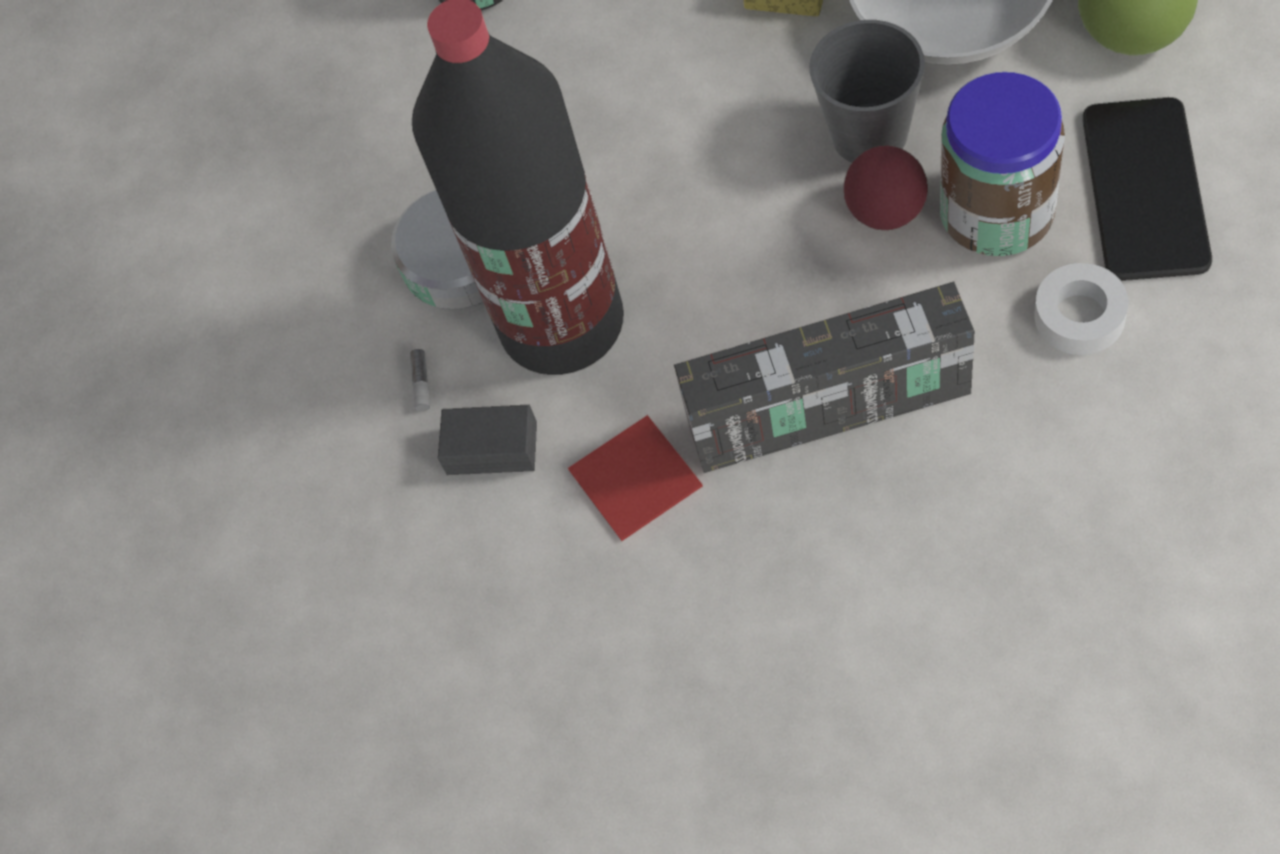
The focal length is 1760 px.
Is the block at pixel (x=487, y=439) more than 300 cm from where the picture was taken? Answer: no
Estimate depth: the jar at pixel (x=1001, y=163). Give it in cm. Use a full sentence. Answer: The picture puts the jar at pixel (x=1001, y=163) at a depth of 108.2 cm.
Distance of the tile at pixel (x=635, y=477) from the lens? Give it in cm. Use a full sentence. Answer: Measured from the camera, the tile at pixel (x=635, y=477) is 113.5 cm away.
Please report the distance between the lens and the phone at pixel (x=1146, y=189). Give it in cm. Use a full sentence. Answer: The scene depth at the phone at pixel (x=1146, y=189) is 117.4 cm.
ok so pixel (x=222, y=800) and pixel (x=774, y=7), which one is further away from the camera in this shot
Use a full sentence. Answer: In this photo, of pixel (x=222, y=800) and pixel (x=774, y=7), the more distant one is pixel (x=774, y=7).
